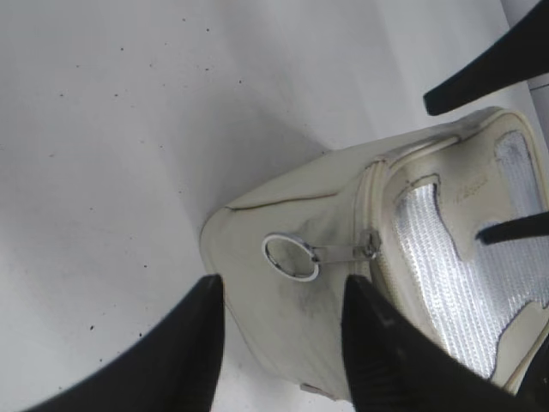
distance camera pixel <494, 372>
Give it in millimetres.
224 millimetres
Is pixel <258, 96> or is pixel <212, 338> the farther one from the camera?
Pixel <258, 96>
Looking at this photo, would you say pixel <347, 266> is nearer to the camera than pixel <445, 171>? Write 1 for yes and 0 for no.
1
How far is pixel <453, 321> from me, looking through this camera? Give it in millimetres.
216 millimetres
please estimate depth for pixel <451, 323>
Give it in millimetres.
216 millimetres
